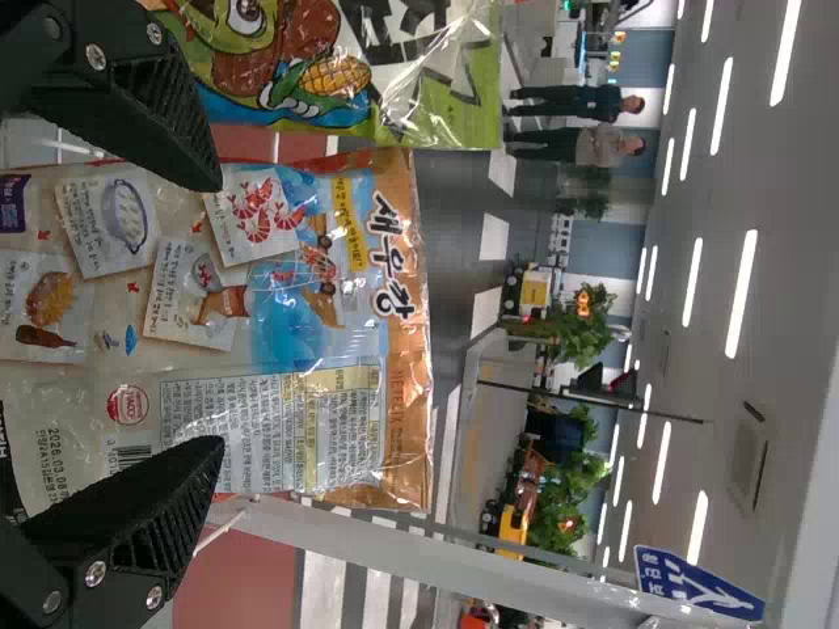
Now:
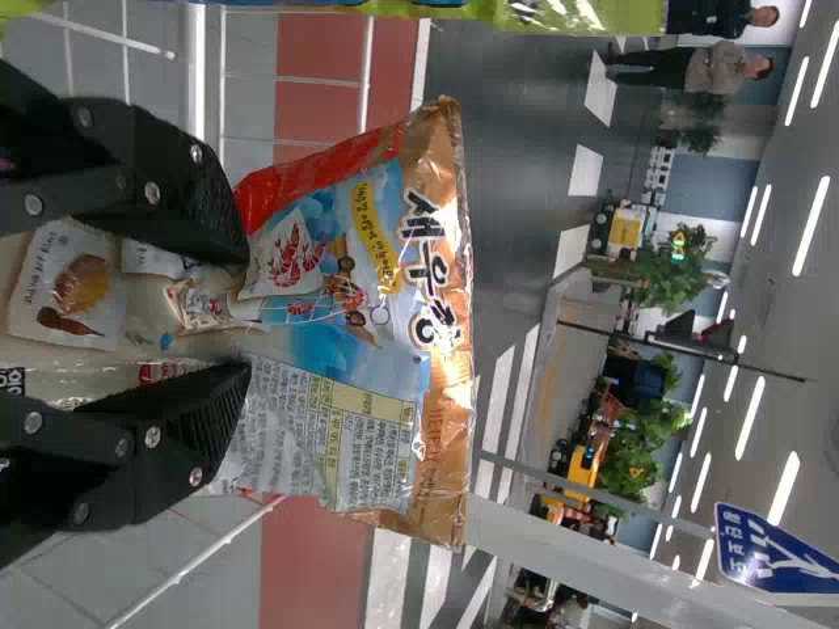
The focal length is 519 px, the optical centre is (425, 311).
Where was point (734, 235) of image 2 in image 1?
[631, 291]
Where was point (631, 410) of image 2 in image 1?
[554, 465]
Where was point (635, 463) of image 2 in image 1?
[562, 517]
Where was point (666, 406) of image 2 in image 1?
[587, 458]
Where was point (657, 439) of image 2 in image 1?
[581, 491]
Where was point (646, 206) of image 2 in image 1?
[552, 268]
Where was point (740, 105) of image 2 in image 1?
[623, 177]
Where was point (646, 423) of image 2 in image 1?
[570, 476]
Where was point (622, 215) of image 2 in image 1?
[530, 277]
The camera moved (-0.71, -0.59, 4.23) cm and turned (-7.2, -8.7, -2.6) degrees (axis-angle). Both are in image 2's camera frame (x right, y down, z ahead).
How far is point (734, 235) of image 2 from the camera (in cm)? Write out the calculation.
Same point in image 1: (631, 291)
Lens distortion: small
With the camera's turn undone = (631, 291) rotated by (7.2, 8.7, 2.6) degrees = (735, 233)
Parallax in y = 233 − 235 = -2 px, too small to triangulate
Depth by eye ≈ 680.5 cm
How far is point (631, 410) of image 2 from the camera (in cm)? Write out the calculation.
Same point in image 1: (554, 465)
Lens distortion: small
With the camera's turn undone = (554, 465) rotated by (7.2, 8.7, 2.6) degrees = (630, 409)
Parallax in x = 630 − 631 = -1 px, too small to triangulate
Depth by eye ≈ 864.3 cm
